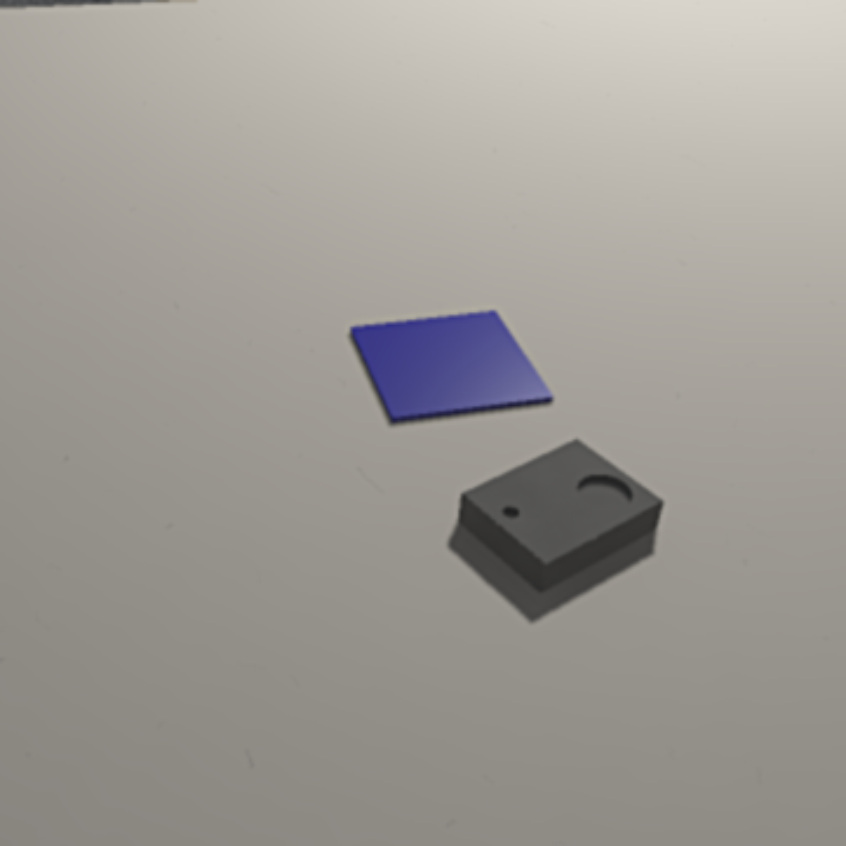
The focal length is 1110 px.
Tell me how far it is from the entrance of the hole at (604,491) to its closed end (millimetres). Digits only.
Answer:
4
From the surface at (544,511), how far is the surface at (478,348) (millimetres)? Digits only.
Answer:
160
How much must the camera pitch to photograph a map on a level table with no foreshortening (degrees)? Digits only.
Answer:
53
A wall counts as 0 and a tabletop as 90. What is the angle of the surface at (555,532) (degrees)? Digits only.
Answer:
90
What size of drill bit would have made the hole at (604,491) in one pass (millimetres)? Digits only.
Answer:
26
